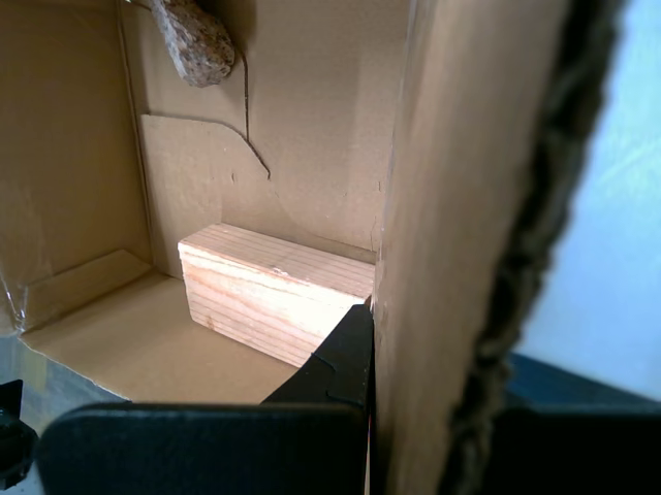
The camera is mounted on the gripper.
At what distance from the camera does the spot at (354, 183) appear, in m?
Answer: 0.228 m, roughly.
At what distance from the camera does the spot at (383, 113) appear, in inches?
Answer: The spot at (383, 113) sits about 8.5 in away.
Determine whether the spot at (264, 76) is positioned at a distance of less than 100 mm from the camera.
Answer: No
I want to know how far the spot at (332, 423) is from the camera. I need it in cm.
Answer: About 3.4 cm.
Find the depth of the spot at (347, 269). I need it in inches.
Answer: It's roughly 8.9 in from the lens.
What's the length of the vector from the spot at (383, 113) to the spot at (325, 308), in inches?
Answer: Just about 4.3 in.
